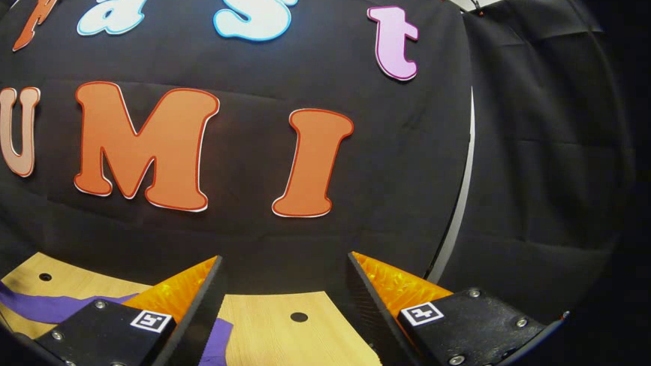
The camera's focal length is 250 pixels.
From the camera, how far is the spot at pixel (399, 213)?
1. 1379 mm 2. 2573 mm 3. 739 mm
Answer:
3
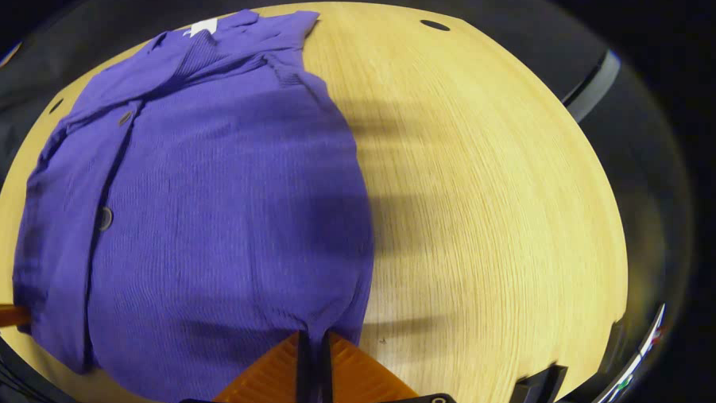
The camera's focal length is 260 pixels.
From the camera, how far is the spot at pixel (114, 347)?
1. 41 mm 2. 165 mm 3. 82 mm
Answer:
3
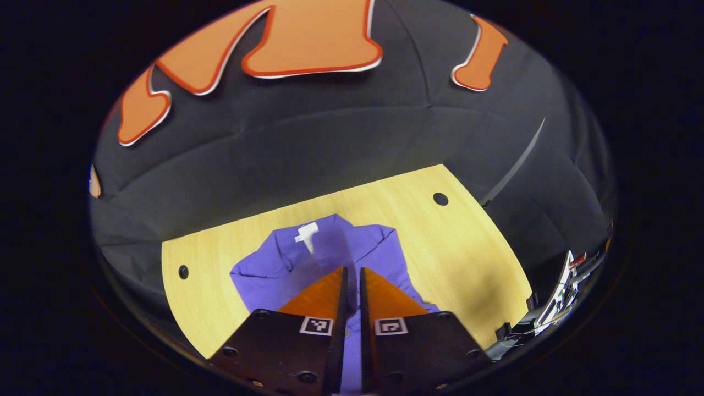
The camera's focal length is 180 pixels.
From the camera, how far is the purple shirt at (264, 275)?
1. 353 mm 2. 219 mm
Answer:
1
